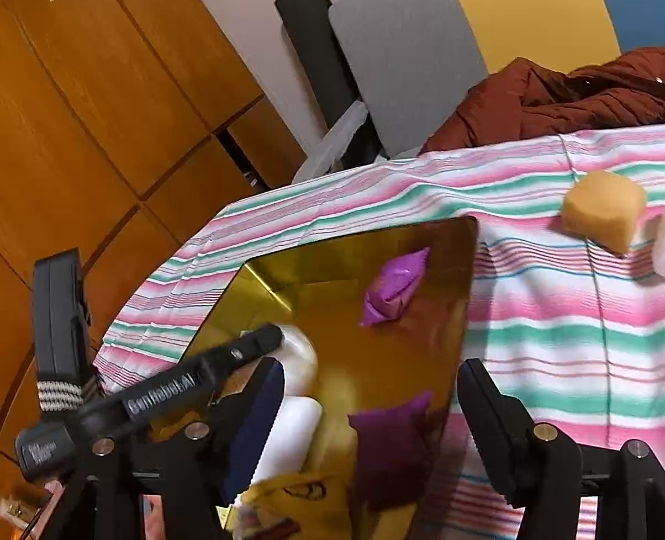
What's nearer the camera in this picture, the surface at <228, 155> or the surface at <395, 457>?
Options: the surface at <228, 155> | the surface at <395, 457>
the surface at <395, 457>
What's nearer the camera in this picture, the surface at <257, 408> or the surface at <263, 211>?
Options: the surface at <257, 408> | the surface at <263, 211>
the surface at <257, 408>
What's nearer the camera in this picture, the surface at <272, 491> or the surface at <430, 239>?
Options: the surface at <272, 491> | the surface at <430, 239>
the surface at <272, 491>
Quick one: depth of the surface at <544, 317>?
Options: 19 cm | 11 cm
19 cm
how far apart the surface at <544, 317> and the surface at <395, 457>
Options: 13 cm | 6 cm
13 cm
